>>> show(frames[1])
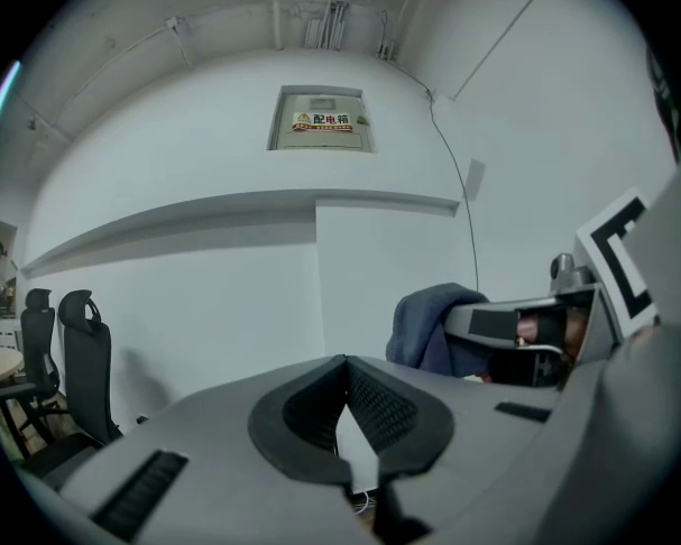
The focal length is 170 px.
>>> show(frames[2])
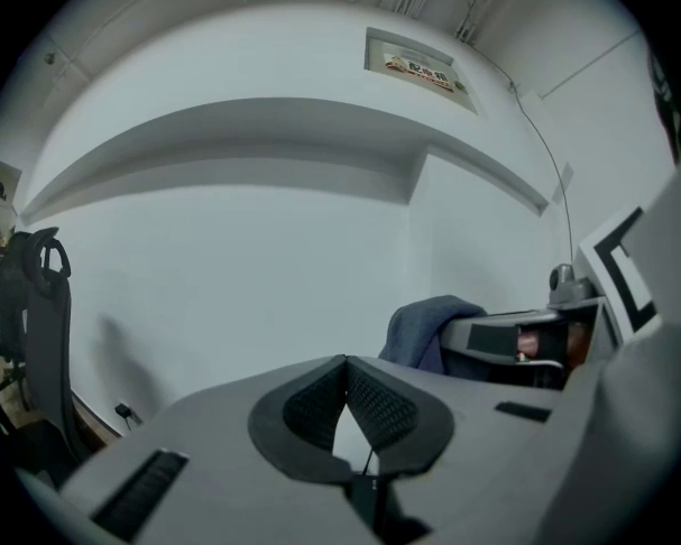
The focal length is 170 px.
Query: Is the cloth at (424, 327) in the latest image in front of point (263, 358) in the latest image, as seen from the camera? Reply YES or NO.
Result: YES
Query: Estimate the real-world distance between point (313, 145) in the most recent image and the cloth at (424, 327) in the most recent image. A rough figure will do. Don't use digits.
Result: five hundred thirty-seven millimetres
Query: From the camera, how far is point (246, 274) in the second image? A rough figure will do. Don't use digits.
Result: four hundred fourteen millimetres
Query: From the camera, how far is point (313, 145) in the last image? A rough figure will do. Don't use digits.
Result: four hundred twenty-seven millimetres
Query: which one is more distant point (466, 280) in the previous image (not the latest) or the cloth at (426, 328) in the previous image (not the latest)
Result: point (466, 280) in the previous image (not the latest)
